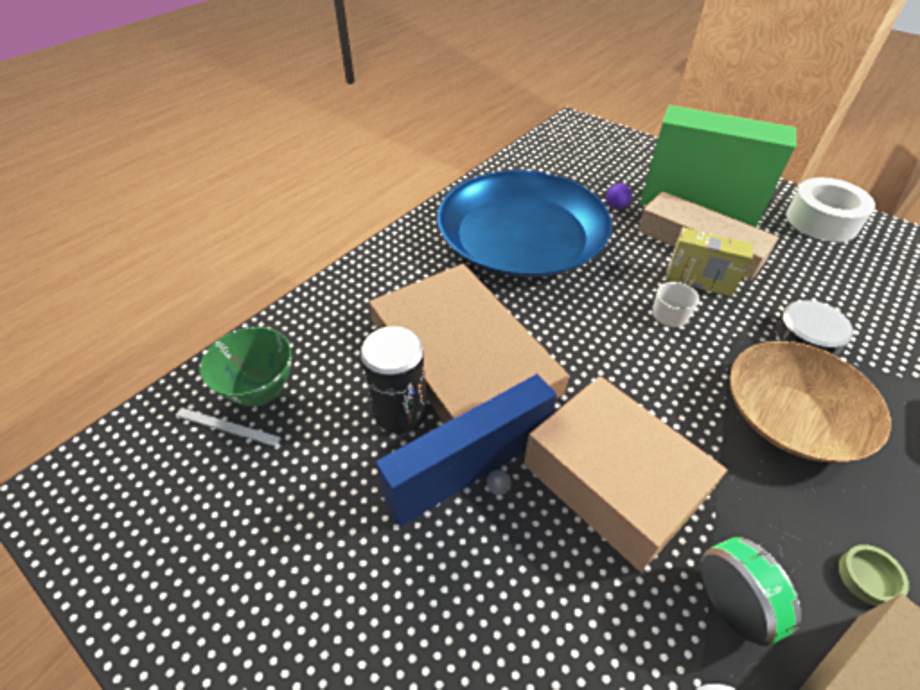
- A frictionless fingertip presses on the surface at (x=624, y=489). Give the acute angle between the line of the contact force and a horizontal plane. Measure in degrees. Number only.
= 90
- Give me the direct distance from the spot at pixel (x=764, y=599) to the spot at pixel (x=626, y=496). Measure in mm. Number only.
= 135
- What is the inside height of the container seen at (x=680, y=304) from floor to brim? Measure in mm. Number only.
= 33
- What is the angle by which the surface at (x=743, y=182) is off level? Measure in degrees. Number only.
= 90
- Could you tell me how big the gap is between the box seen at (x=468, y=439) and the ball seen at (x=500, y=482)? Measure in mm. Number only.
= 7
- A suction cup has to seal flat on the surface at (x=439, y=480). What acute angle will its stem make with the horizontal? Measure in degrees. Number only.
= 0
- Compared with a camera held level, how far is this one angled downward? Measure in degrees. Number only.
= 48
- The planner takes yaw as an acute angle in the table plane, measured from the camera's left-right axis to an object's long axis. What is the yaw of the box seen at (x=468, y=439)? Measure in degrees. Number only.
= 33
